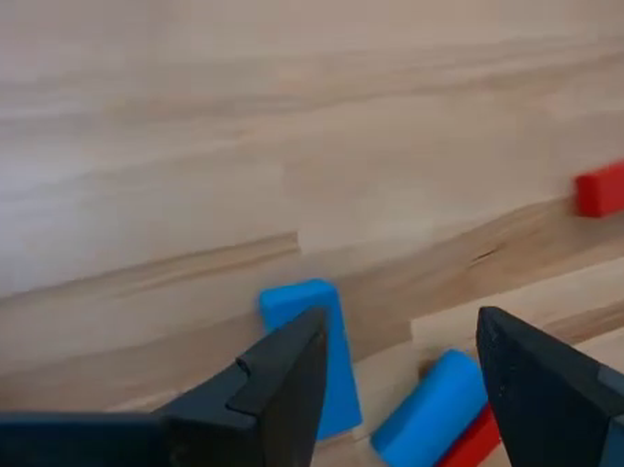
**what sideways move puts the gripper in line with the blue block at (338, 389)? Use meters.**
left 0.024 meters

**Along the viewing direction, how far away is the red bar at (452, 453)? Use meters.**
0.214 meters

**Could you work out how far sideways the hand needs to shift to line up with the red bar at (452, 453)? Use meters.**
right 0.030 meters

**What advance is still needed to bring the fingertips level with the blue block at (338, 389)? Use meters.**
0.064 meters

